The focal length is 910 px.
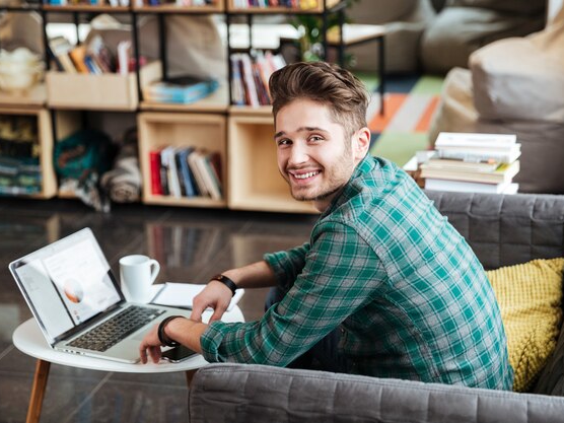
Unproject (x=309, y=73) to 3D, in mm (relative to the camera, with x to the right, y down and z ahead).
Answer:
(55, -270, 1775)

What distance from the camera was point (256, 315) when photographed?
350cm

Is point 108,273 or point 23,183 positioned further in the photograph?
point 23,183

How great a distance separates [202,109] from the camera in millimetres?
4647

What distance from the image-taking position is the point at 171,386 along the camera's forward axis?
2.97 metres

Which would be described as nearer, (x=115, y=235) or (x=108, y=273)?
(x=108, y=273)

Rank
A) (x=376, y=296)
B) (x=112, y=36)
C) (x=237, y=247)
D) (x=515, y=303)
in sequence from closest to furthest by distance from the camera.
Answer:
(x=376, y=296), (x=515, y=303), (x=237, y=247), (x=112, y=36)

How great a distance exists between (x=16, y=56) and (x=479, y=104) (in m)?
2.49

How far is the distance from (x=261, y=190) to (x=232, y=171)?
0.26 m

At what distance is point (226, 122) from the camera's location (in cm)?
466

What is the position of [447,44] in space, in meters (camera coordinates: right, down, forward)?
(1.47, -1.49, 8.05)

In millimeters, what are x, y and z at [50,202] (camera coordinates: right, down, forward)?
(-1293, -51, 5054)

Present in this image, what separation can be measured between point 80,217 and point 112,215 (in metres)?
0.16

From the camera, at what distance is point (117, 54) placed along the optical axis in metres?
4.97

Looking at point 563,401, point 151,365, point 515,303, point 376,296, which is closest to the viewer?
point 563,401

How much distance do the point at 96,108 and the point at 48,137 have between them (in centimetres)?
38

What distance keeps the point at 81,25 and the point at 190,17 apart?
2215 millimetres

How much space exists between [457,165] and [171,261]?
1.70 meters

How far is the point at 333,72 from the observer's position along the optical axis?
5.87ft

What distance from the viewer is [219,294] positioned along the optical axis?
216cm

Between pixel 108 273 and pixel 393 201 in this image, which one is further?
pixel 108 273

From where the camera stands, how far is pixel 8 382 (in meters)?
3.00

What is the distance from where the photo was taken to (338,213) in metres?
1.68
